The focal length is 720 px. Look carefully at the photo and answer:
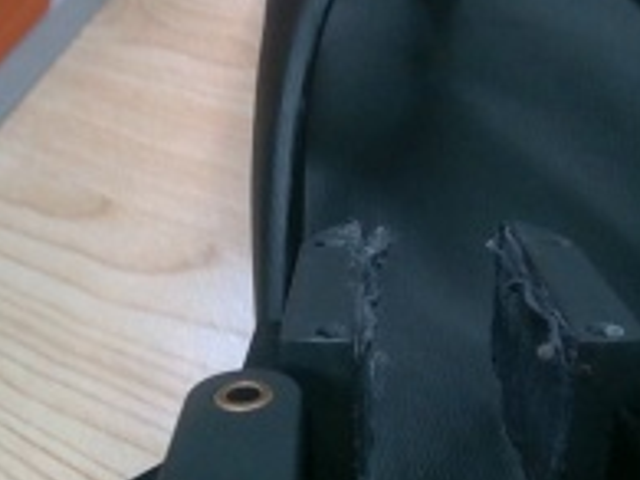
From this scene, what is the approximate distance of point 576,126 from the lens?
166 millimetres

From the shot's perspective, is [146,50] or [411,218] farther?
[146,50]

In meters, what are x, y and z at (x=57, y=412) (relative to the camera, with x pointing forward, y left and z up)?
(0.157, 0.056, -0.037)

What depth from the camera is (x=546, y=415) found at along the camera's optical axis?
7.9 cm

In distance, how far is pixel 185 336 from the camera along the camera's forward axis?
0.161 metres

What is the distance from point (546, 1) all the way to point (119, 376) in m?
0.143

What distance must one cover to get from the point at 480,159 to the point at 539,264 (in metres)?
0.080

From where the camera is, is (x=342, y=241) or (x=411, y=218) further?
(x=411, y=218)

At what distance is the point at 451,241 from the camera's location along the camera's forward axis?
15.1cm

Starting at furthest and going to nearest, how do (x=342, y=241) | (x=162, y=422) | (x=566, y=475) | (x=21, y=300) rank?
(x=21, y=300) > (x=162, y=422) > (x=342, y=241) > (x=566, y=475)

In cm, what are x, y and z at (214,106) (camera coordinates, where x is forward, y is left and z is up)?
(19.5, 2.8, 3.6)

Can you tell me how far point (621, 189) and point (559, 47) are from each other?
45 millimetres

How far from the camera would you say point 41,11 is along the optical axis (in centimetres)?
20.6

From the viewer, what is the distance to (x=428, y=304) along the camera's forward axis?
0.459 ft

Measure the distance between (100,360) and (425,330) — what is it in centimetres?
7.4

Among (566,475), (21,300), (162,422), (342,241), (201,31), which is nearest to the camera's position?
(566,475)

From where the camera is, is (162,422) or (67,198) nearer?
(162,422)

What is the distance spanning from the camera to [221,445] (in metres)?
0.064

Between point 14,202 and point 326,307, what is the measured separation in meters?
0.135

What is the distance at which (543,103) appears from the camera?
0.170m

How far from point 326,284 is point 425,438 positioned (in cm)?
4.4

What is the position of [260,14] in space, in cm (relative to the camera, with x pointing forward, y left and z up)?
(21.1, 1.7, 6.6)

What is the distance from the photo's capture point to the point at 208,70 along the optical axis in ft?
0.667
